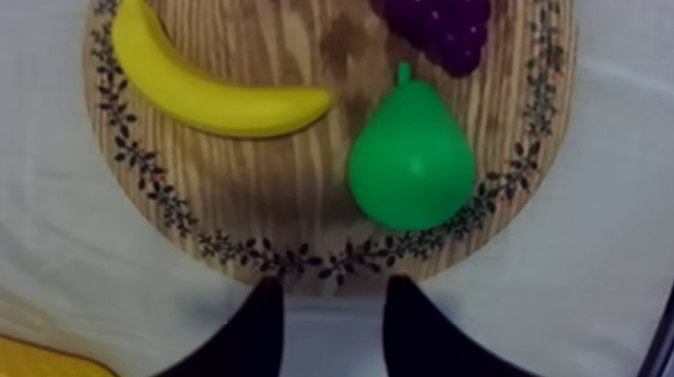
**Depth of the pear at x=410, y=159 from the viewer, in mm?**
Approximately 249 mm.

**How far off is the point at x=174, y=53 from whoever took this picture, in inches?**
Approximately 10.8 in.

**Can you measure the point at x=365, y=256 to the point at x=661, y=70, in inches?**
Approximately 9.9 in.

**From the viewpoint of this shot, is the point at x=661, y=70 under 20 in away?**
Yes.

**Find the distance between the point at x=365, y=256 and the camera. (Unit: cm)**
Approximately 31.0 cm.

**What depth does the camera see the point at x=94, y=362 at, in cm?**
Approximately 35.6 cm.

